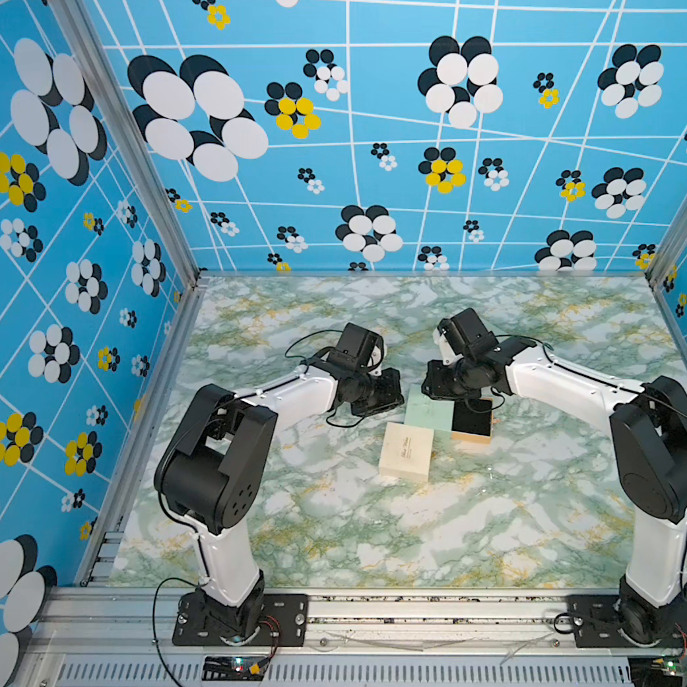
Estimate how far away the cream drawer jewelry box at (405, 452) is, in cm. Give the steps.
Edges: (380, 450), (430, 455)
Actual span: about 9.3 cm
Span in pixels = sqrt((430 - 380)^2 + (455 - 450)^2) = 50 px
Focal length: about 490 px
Distance = focal length * actual span / span in pixels = 490 * 9.3 / 50 = 91.1 cm
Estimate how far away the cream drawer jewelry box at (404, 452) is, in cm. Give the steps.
Edges: (402, 480), (407, 424)
Actual span: about 10.1 cm
Span in pixels = sqrt((407 - 402)^2 + (480 - 424)^2) = 56 px
Distance = focal length * actual span / span in pixels = 490 * 10.1 / 56 = 88.4 cm
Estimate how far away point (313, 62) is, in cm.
88.0
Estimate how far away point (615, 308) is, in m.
1.160
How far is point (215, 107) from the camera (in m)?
0.941
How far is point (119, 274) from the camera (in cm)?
98.9
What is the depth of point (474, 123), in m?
0.973
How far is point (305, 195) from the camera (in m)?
1.090
